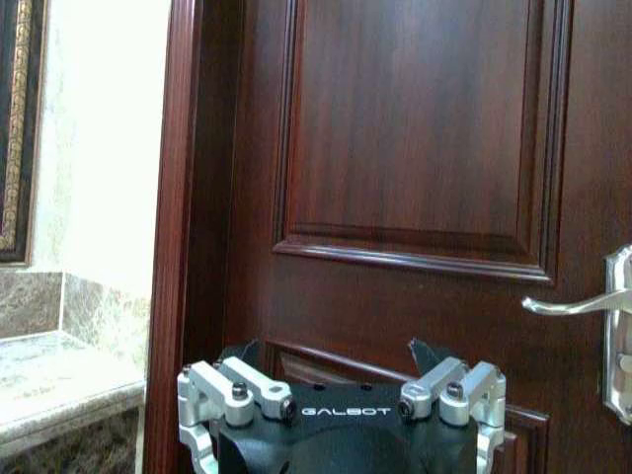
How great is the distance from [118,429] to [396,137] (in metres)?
0.63

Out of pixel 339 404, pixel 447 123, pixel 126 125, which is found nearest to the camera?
pixel 339 404

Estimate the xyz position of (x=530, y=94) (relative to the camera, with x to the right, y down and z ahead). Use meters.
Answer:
(0.272, -0.144, 0.414)

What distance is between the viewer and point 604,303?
34.1cm

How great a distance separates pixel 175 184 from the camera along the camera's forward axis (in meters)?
0.59

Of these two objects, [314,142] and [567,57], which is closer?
[567,57]

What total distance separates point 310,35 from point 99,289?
613mm

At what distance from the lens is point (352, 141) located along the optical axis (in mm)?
543

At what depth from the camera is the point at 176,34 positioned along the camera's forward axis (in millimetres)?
601

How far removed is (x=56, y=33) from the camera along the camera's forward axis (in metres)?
0.78

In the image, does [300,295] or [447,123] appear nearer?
[447,123]

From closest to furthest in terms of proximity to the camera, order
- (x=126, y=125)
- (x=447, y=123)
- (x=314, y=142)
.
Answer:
(x=447, y=123) < (x=314, y=142) < (x=126, y=125)

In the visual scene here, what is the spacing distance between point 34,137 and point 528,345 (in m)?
1.02

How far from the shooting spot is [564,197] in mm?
393

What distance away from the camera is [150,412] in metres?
0.61

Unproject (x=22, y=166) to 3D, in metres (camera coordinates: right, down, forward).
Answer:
(-0.661, -0.127, 0.706)

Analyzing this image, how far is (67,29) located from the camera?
803 millimetres

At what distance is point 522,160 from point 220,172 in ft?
1.70

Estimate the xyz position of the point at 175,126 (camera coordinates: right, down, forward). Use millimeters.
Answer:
(-270, -162, 594)

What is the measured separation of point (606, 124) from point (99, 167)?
954mm

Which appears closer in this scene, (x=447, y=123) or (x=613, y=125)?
(x=613, y=125)

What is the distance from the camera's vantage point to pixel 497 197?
1.411 ft

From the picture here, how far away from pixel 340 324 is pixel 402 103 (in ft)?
0.94
